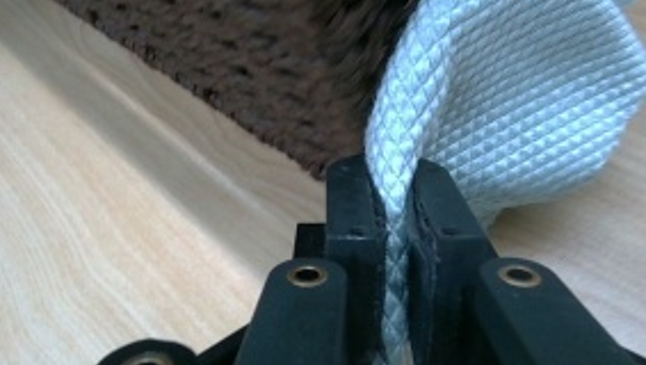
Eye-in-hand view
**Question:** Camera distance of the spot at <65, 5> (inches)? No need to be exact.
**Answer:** 10 inches

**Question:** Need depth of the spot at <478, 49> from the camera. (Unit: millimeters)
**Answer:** 95 millimeters

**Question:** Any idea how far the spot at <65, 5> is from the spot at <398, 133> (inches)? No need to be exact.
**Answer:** 9 inches

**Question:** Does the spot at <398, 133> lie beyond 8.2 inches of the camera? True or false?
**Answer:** false

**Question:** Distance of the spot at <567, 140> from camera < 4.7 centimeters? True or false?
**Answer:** false

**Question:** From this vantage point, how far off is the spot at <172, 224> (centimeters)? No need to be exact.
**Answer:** 18 centimeters

